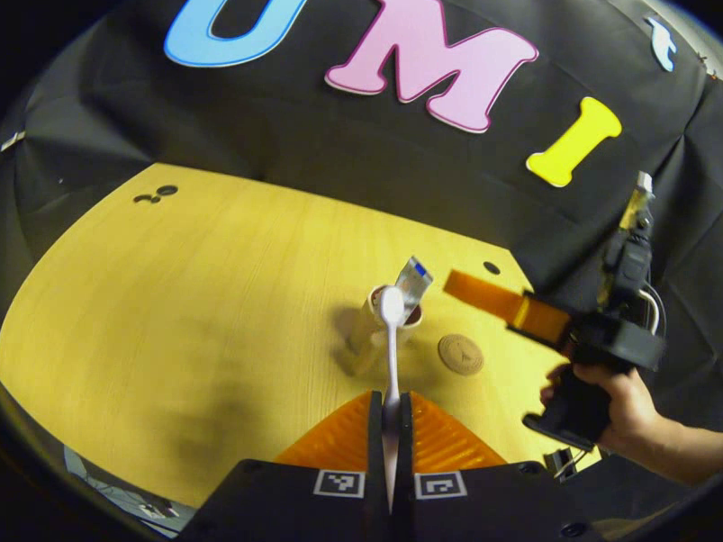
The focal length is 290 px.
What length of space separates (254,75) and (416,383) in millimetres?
677

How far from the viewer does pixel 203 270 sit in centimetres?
41.3

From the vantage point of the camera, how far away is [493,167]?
570 mm

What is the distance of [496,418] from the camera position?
14.52 inches

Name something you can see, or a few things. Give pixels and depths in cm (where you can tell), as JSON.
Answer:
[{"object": "coaster", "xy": [460, 355], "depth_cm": 45.0}, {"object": "toothpaste", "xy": [413, 282]}, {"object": "toothbrush", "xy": [392, 346]}]

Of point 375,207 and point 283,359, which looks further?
point 375,207

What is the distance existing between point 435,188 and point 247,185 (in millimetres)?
456

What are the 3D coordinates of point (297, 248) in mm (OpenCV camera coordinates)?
(-121, -47, 531)

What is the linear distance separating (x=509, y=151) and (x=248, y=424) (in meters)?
0.724

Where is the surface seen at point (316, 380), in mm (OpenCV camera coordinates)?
(-61, 158, 344)

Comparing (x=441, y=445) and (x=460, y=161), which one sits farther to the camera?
(x=460, y=161)

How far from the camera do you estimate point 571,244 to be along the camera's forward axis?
73.6 cm

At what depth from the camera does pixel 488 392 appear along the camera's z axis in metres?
0.404

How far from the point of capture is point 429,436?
0.095 metres

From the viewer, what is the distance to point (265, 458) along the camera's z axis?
0.239m

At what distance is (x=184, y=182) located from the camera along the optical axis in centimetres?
57.0

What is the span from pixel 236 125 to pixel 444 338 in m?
0.642

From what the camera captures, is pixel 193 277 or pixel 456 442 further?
pixel 193 277
